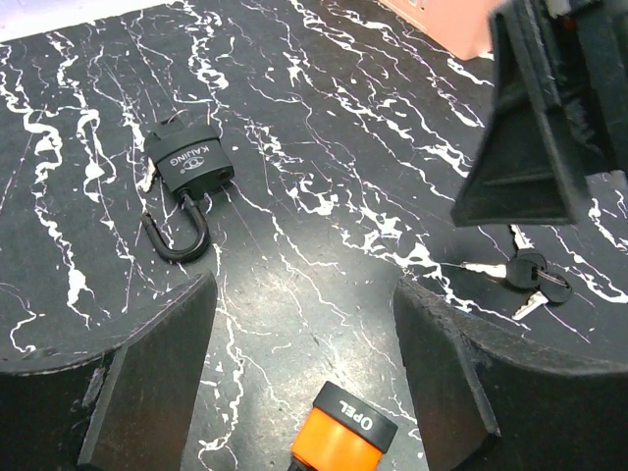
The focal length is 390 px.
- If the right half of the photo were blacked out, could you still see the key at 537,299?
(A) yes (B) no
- B
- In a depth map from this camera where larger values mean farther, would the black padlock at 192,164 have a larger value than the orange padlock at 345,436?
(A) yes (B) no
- A
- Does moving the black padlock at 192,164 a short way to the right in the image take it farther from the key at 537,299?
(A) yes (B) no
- B
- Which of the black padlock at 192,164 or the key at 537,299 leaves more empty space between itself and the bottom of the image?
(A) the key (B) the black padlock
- B
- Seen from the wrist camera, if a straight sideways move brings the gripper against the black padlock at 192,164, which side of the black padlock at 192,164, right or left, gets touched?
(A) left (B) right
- B
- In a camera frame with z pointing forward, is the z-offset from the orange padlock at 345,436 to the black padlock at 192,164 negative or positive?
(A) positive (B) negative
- A
